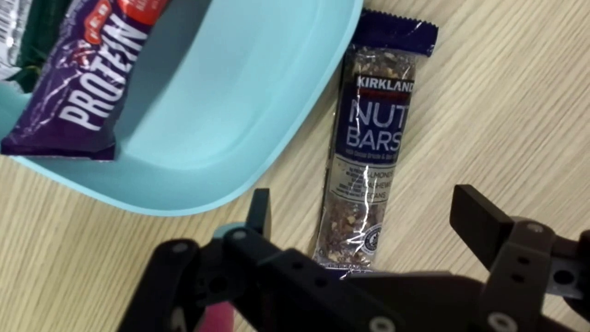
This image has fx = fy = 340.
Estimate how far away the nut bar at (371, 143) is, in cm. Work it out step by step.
Physical size ≈ 3.7 cm
Opposite edges: (333, 132), (399, 151)
Size in pixels = √((399 - 333)² + (151 - 132)²) = 69 px
Depth = focal length × physical size / size in pixels = 340 × 3.7 / 69 = 18.2 cm
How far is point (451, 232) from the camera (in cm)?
21.9
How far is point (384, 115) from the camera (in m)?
0.172
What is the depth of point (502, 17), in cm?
17.6
